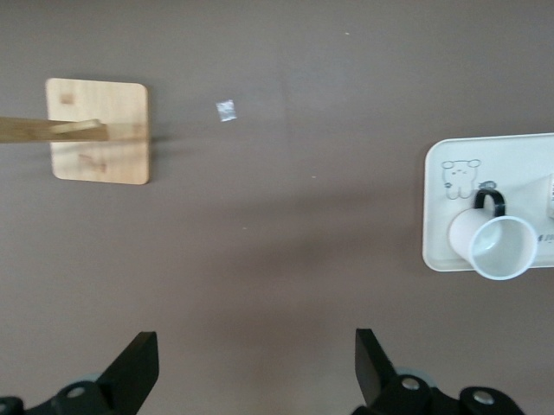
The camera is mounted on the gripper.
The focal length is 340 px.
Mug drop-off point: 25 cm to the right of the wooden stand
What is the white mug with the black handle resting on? A white tray
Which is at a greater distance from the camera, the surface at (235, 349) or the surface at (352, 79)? The surface at (235, 349)
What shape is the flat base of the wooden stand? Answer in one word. Square
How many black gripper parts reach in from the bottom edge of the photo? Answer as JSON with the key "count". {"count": 2}
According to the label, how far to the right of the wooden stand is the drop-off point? The label puts the drop-off point 25 cm to the right of the wooden stand.
